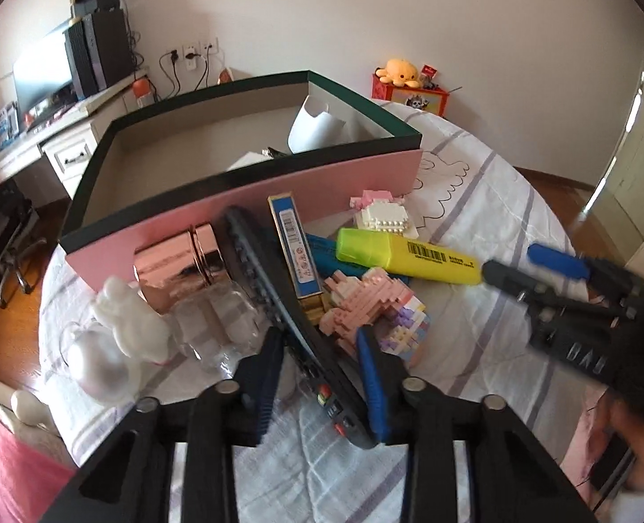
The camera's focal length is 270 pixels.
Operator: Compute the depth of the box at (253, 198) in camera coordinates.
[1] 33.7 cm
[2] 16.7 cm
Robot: [2] 16.7 cm
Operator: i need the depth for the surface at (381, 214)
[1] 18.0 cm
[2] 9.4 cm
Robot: [1] 18.0 cm
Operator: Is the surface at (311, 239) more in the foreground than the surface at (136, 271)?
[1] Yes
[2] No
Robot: [2] No
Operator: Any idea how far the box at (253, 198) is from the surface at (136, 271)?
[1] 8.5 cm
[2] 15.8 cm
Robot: [1] 8.5 cm
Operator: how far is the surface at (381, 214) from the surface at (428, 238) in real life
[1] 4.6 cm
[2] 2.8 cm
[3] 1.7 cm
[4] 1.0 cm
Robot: [1] 4.6 cm
